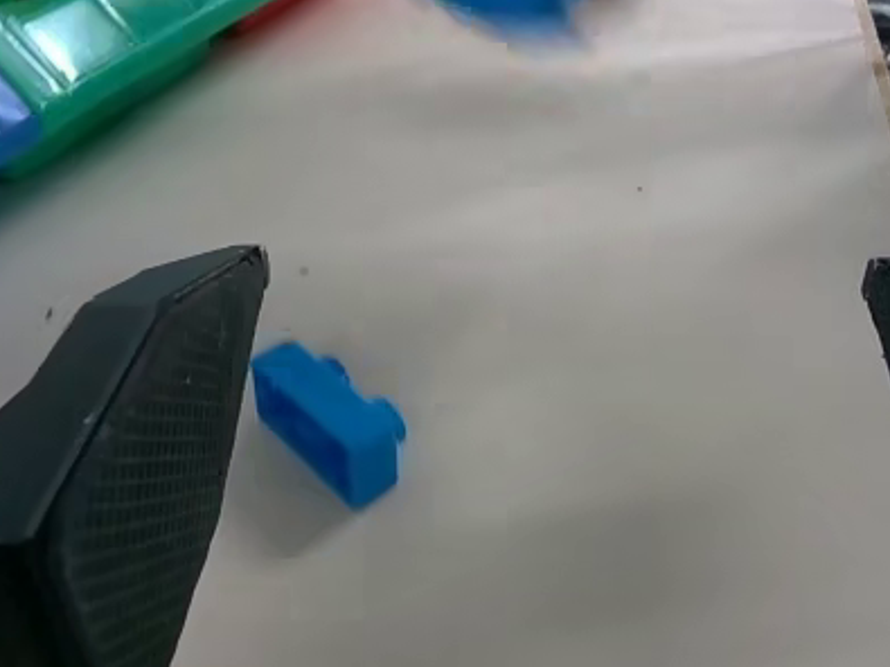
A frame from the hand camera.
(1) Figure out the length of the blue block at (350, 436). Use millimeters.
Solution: Roughly 35 mm at its longest.
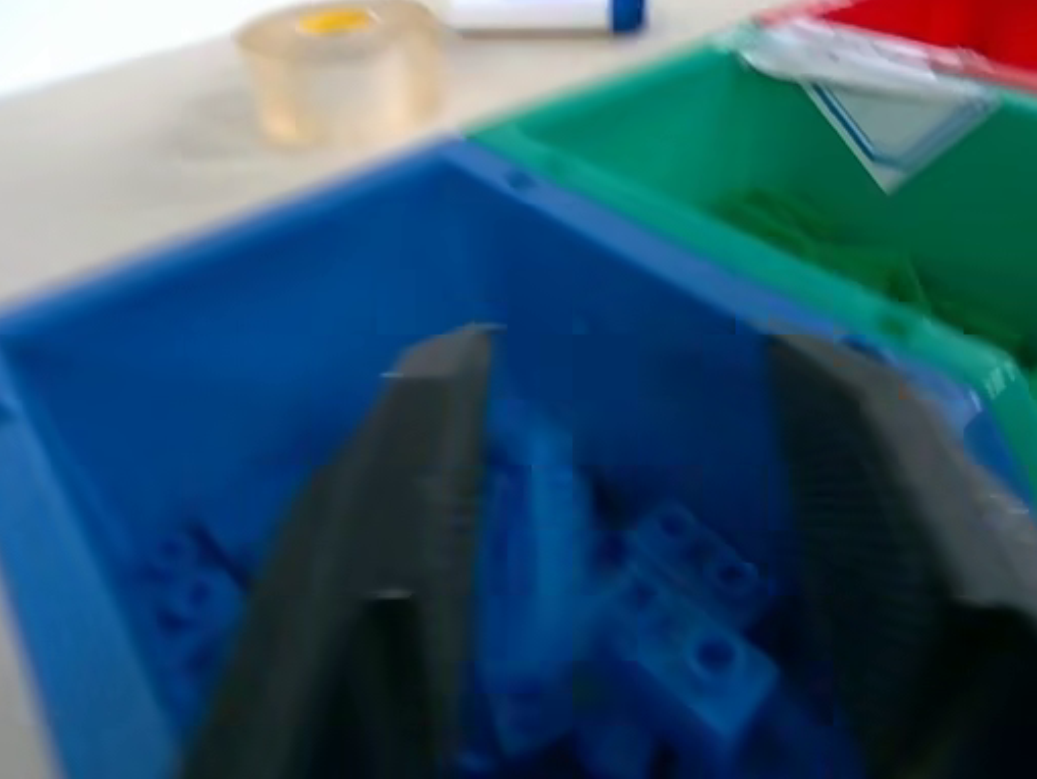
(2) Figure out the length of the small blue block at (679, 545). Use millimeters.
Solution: Roughly 31 mm at its longest.
